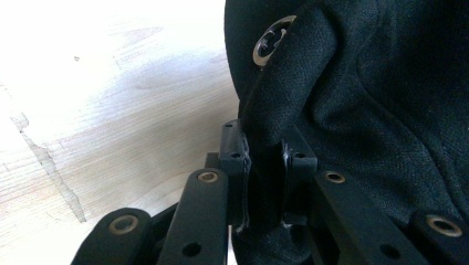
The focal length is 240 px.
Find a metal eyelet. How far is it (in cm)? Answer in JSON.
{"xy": [269, 41], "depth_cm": 11.1}
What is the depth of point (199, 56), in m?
0.281
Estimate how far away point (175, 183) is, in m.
0.252
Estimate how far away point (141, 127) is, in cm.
24.3
